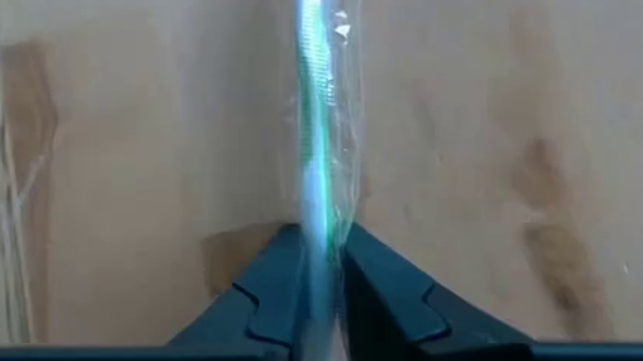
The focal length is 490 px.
What distance is pixel (188, 115) from the camera at?
[1] 0.081 metres [2] 0.189 metres [3] 0.124 metres
-> [3]
What's the z-distance of pixel (252, 148) from the camera?
[1] 0.123 metres [2] 0.563 metres [3] 1.206 metres [4] 0.263 metres
-> [1]
How far from the camera would you say pixel (137, 35) is?
[1] 0.263 metres [2] 0.127 metres [3] 0.061 metres
-> [2]
